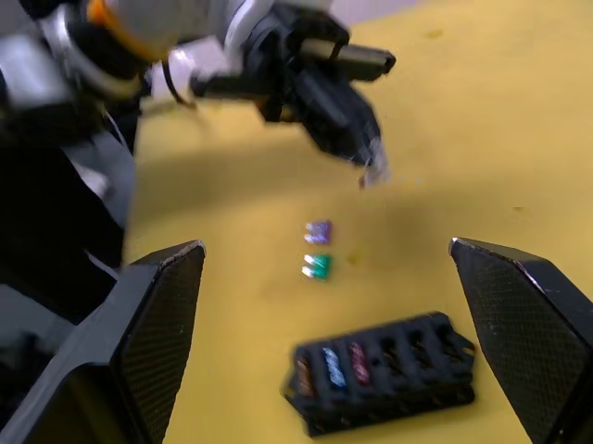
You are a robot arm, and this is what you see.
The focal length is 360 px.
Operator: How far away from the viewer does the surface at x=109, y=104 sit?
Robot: 30.0 cm
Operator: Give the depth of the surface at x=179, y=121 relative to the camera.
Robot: 40.9 cm
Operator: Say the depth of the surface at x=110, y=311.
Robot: 6.2 cm
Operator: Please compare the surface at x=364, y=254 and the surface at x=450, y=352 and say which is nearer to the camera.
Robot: The surface at x=450, y=352
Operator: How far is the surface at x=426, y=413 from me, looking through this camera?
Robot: 18.8 cm
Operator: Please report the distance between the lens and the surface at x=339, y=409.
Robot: 17.9 cm
